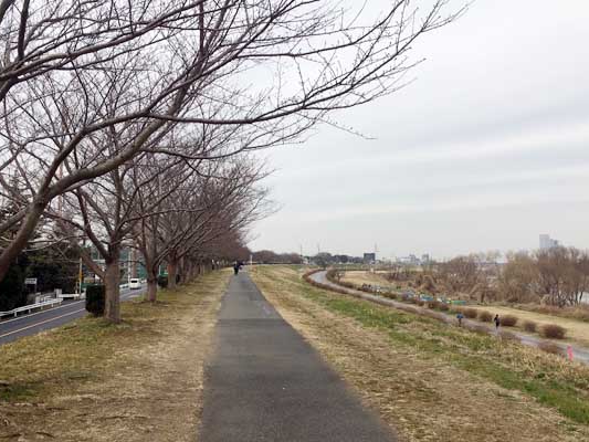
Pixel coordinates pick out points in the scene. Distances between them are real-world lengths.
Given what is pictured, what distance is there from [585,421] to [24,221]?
261 inches

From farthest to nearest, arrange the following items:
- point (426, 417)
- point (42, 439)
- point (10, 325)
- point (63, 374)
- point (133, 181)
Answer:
point (10, 325), point (133, 181), point (63, 374), point (426, 417), point (42, 439)

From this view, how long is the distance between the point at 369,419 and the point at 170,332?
8.91m

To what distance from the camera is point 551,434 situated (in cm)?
549

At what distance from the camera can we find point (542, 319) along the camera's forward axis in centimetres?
3900

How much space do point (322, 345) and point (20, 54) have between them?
8257 mm

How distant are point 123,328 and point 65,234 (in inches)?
112

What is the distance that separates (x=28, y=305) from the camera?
104ft

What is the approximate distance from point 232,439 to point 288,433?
55 centimetres

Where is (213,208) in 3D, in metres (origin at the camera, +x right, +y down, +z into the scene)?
(-2.80, -0.44, 19.16)

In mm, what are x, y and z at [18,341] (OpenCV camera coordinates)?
(-6399, 2802, 12749)

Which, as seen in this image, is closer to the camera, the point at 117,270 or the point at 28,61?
the point at 28,61

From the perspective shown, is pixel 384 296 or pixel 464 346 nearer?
pixel 464 346

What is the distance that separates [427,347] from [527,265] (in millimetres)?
52756

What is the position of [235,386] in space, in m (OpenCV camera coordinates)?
(-0.80, 2.24, 7.48)

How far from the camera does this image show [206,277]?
57.4 m

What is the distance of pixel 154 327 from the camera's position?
48.0ft

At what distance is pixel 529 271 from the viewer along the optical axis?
59.0 metres

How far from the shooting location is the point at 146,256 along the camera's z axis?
2122cm

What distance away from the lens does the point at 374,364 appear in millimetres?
9546

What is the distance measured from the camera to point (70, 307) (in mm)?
33649

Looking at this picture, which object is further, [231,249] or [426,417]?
[231,249]

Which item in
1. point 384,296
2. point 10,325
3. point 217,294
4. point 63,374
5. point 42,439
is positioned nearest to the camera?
point 42,439
